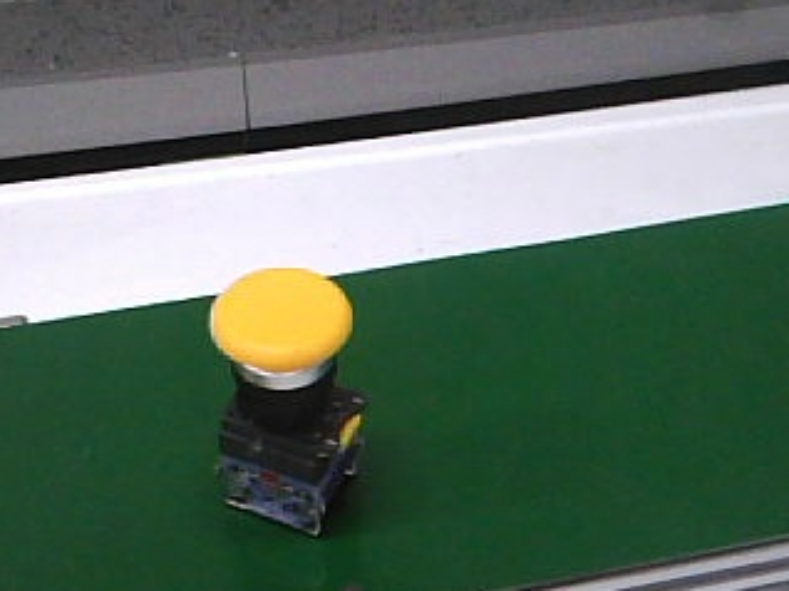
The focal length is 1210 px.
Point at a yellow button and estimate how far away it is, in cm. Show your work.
Location: (279, 319)
Edge pixels: (212, 320), (351, 320)
Size in the image = 351 − 212 = 139 px
True size ≈ 3.6 cm
Distance from the camera = focal length × true size ÷ size in the image = 1210 × 3.6 ÷ 139 = 31.3 cm
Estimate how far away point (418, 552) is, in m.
0.36
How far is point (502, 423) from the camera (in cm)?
39.4
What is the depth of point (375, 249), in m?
0.56
